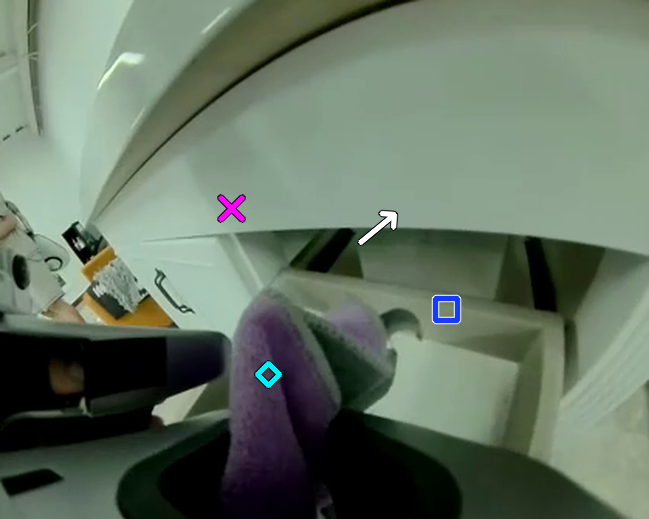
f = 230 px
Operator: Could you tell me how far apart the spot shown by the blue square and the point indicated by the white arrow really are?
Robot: 9.5 centimeters
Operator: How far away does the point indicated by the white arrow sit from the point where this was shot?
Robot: 11.3 centimeters
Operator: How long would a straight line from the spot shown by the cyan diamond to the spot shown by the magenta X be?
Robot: 13.7 centimeters
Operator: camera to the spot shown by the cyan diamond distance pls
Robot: 7.0 centimeters
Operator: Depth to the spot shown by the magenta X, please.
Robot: 16.9 centimeters
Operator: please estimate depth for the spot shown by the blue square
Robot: 16.3 centimeters
